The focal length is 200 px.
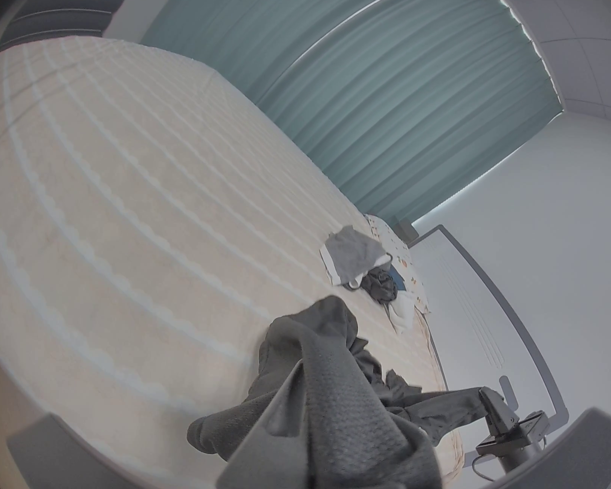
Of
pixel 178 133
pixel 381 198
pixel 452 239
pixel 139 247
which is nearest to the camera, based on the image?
pixel 139 247

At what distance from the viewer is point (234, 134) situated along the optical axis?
0.589 metres

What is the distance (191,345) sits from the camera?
0.593 feet

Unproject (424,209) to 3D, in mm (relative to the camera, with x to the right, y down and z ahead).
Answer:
(1124, -348, 1657)

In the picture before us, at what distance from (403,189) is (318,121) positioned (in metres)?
0.934

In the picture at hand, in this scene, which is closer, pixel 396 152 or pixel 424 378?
pixel 424 378

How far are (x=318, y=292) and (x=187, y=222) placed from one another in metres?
0.289

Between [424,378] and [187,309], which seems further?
[424,378]

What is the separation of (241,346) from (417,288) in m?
1.018

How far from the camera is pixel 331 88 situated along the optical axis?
1.282 metres

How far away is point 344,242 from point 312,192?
1.163 ft

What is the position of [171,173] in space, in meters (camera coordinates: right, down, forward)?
(-0.236, -0.128, 0.301)

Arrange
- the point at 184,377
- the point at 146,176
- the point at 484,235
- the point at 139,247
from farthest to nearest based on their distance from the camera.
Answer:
the point at 484,235, the point at 146,176, the point at 139,247, the point at 184,377

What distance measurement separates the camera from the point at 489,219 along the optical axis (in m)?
1.015

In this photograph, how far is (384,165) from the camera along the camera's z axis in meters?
1.529

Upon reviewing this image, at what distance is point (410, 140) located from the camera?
137.7 cm

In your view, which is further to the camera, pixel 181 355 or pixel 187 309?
pixel 187 309

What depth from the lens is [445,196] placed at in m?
1.545

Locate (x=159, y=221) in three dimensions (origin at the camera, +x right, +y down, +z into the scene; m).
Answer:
(-0.203, -0.035, 0.239)

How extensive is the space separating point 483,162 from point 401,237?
3.562 ft

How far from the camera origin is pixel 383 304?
0.670m

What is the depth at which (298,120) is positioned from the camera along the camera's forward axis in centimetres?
145.2

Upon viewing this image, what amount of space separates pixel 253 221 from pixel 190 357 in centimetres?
28.1
